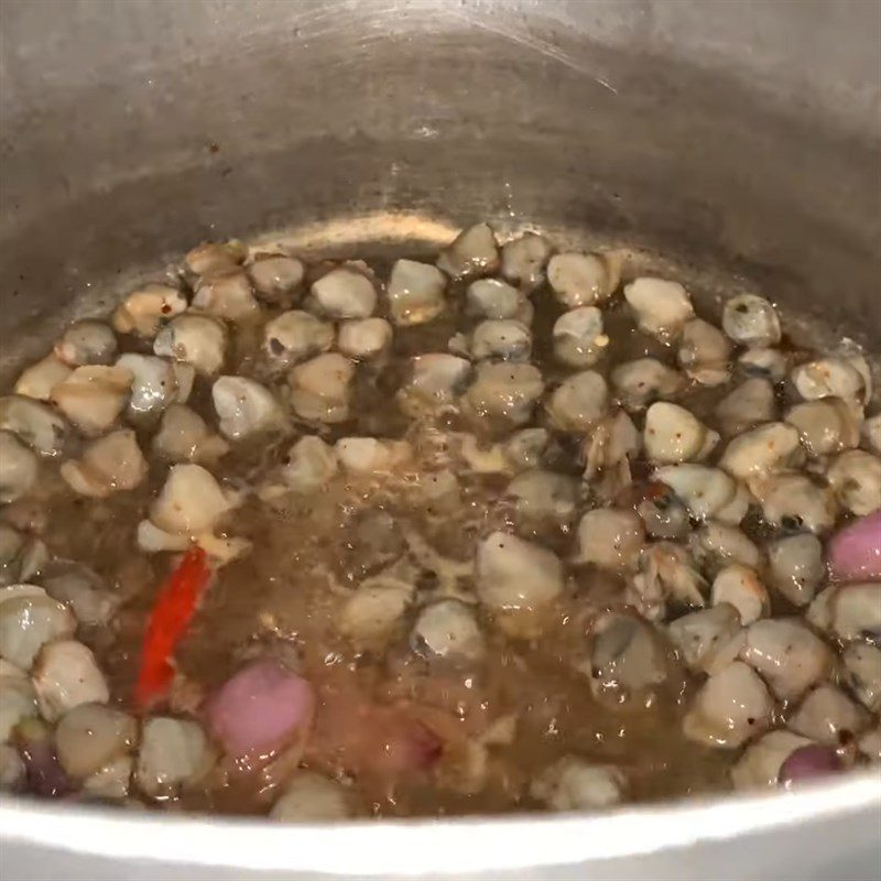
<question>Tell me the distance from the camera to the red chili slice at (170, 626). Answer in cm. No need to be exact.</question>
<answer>46 cm.</answer>
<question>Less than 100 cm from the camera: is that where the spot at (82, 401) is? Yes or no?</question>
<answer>Yes.</answer>
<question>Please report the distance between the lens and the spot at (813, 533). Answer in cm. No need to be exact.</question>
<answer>46 cm.</answer>
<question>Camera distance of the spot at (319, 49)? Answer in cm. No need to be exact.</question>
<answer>51 cm.</answer>
